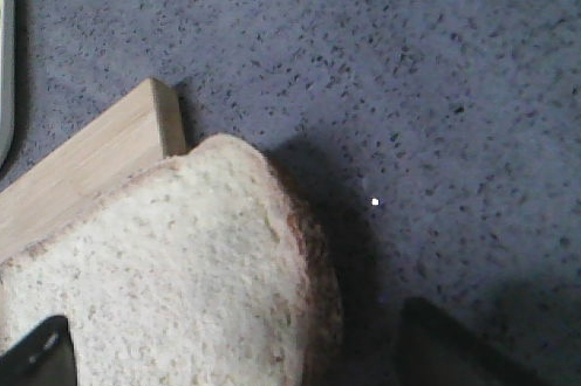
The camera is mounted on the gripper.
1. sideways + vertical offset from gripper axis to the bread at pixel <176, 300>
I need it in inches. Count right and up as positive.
(-0.8, -0.8)
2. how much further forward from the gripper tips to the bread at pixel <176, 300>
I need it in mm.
54
